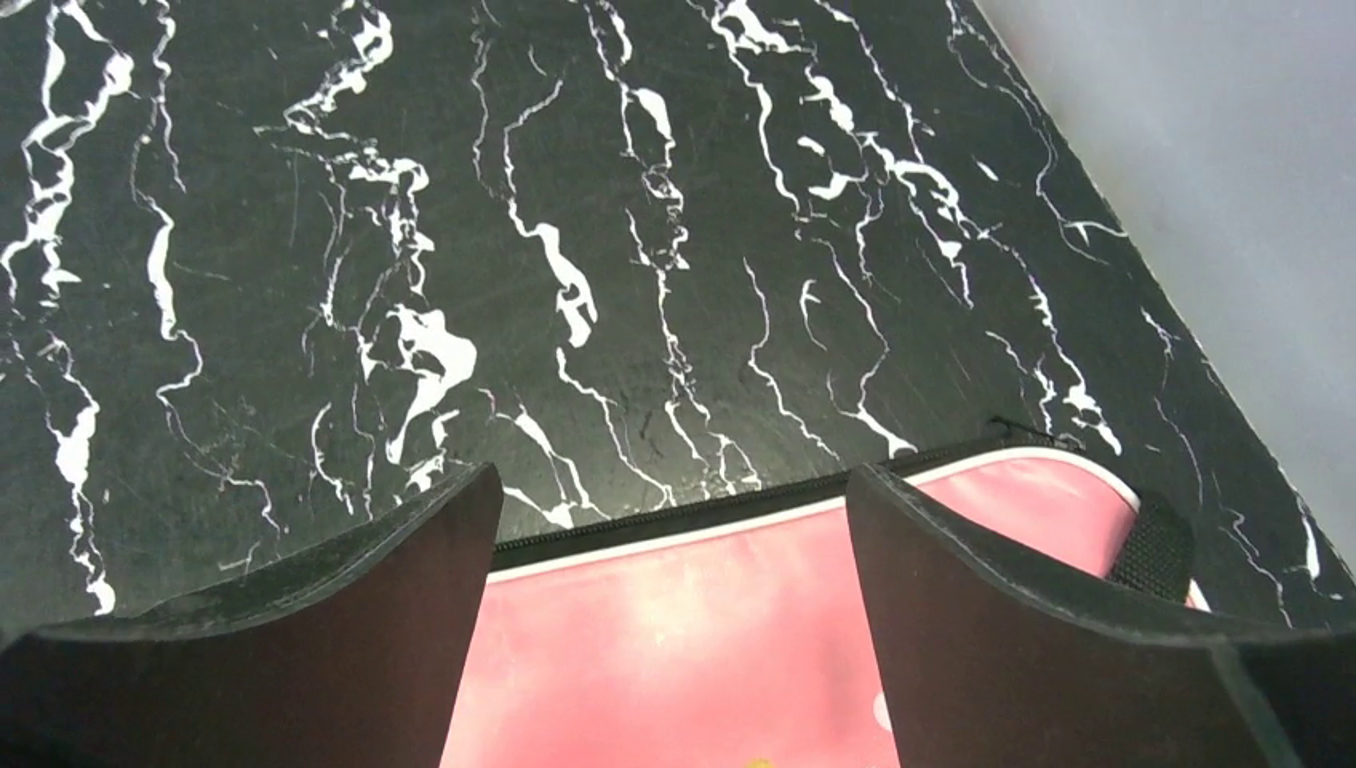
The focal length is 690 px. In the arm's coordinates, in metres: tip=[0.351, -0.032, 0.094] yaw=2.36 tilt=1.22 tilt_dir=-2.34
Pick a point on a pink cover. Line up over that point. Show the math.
Pink cover: pixel (670, 652)
Spot straight below the gripper: (676, 532)
Error right in the image ≈ -0.002 m
Error up in the image ≈ -0.034 m
Image right, in the arm's axes = (cos(yaw), sin(yaw)) = (cos(2.36), sin(2.36)) = (-0.710, 0.704)
Image up, in the arm's axes = (-sin(yaw), cos(yaw)) = (-0.704, -0.710)
Move = error right · image right + error up · image up = -0.002 · (-0.710, 0.704) + (-0.034) · (-0.704, -0.710) = (0.025, 0.023) m
Goal = tip + move = (0.351, -0.032) + (0.025, 0.023) = (0.376, -0.009) m
Length of the move = √(0.025² + 0.023²) = 0.034 m
Already lined up (within 0.02 m)? 0.034 ≥ 0.02, so no
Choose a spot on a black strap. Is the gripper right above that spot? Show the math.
Black strap: pixel (1150, 568)
Spot straight below the gripper: (676, 532)
Error right in the image ≈ 0.129 m
Error up in the image ≈ -0.013 m
Image right, in the arm's axes = (cos(yaw), sin(yaw)) = (cos(2.36), sin(2.36)) = (-0.710, 0.704)
Image up, in the arm's axes = (-sin(yaw), cos(yaw)) = (-0.704, -0.710)
Move = error right · image right + error up · image up = 0.129 · (-0.710, 0.704) + (-0.013) · (-0.704, -0.710) = (-0.082, 0.100) m
Goal = tip + move = (0.351, -0.032) + (-0.082, 0.100) = (0.269, 0.068) m
Length of the move = √((-0.082)² + 0.100²) = 0.129 m
Lined up (within 0.02 m)? 0.129 ≥ 0.02, so no
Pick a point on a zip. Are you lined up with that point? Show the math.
Zip: pixel (963, 448)
Spot straight below the gripper: (676, 532)
Error right in the image ≈ 0.095 m
Error up in the image ≈ 0.029 m
Image right, in the arm's axes = (cos(yaw), sin(yaw)) = (cos(2.36), sin(2.36)) = (-0.710, 0.704)
Image up, in the arm's axes = (-sin(yaw), cos(yaw)) = (-0.704, -0.710)
Move = error right · image right + error up · image up = 0.095 · (-0.710, 0.704) + 0.029 · (-0.704, -0.710) = (-0.088, 0.046) m
Goal = tip + move = (0.351, -0.032) + (-0.088, 0.046) = (0.263, 0.014) m
Length of the move = √((-0.088)² + 0.046²) = 0.099 m
Lined up (within 0.02 m)? 0.099 ≥ 0.02, so no
